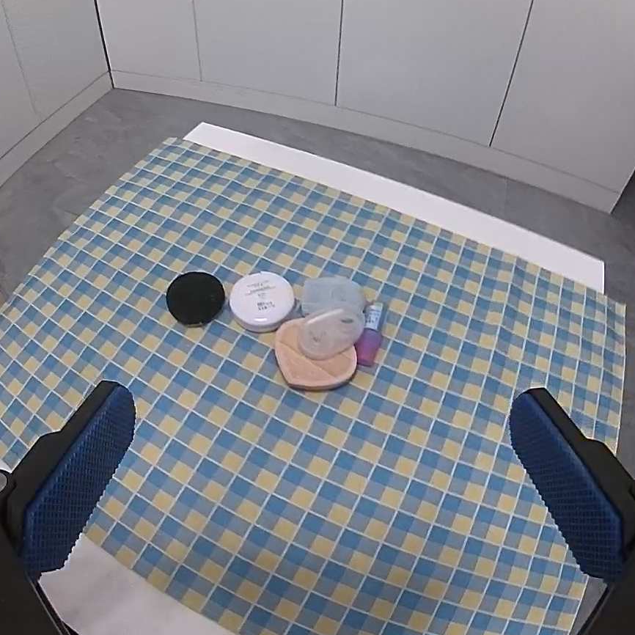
Working rightmost-first in the camera view, which should be grasped before the other, the small purple bottle seen at (367, 344) or the white round compact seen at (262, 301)?
Options: the white round compact | the small purple bottle
Answer: the small purple bottle
Which object has less sideways clearance from the picture's right border, the small purple bottle seen at (367, 344) or the white round compact?
Options: the small purple bottle | the white round compact
Answer: the small purple bottle
